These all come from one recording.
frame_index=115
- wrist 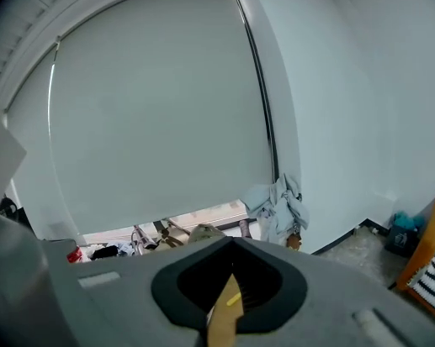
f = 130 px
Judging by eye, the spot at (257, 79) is 722 mm from the camera.
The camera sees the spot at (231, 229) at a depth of 961 mm.
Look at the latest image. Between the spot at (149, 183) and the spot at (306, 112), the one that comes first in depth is the spot at (306, 112).
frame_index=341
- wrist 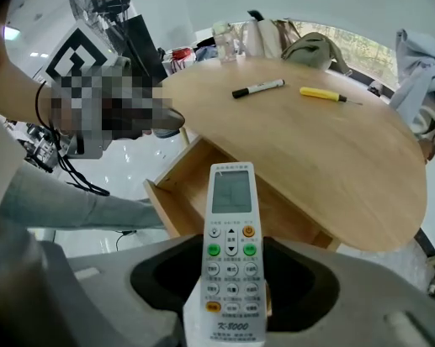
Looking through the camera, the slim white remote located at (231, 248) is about 87 mm away.
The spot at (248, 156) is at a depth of 185 mm.
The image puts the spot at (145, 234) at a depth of 703 mm.
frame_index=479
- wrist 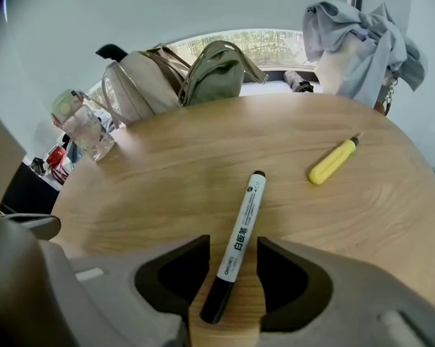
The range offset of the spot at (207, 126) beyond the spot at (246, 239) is 132 mm.
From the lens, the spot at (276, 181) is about 131 mm away.
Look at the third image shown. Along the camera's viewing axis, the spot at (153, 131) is 270 mm out.
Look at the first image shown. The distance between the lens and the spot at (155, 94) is 688 mm.
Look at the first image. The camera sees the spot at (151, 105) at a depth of 701 mm.
